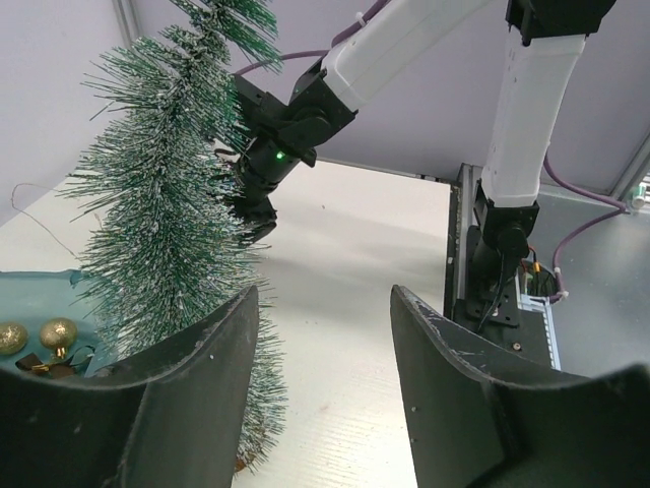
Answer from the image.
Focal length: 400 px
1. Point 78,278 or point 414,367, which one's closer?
Point 414,367.
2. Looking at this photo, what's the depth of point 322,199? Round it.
72cm.
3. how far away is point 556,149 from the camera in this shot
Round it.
75cm.
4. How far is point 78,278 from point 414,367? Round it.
47cm.
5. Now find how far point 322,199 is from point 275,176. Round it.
25cm.
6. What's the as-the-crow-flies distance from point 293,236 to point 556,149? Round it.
53cm.
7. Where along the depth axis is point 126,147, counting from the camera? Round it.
22cm.
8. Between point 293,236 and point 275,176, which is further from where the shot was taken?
Point 293,236.
